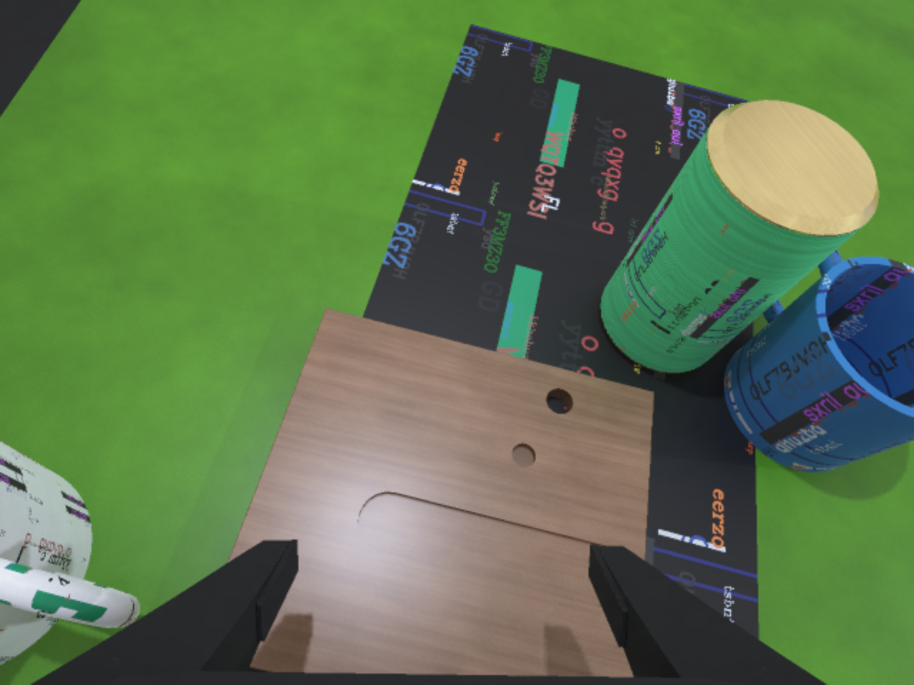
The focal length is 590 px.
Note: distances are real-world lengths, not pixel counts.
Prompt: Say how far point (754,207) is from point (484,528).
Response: Approximately 16.2 cm

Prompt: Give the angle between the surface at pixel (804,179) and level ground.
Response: Approximately 0°

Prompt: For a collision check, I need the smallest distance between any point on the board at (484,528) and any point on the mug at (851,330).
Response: Approximately 4.4 cm

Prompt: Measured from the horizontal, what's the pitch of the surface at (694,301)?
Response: Approximately 90°

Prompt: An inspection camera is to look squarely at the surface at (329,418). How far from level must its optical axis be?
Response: Approximately 90°

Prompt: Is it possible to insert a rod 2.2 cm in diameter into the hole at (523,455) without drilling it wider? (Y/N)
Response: N

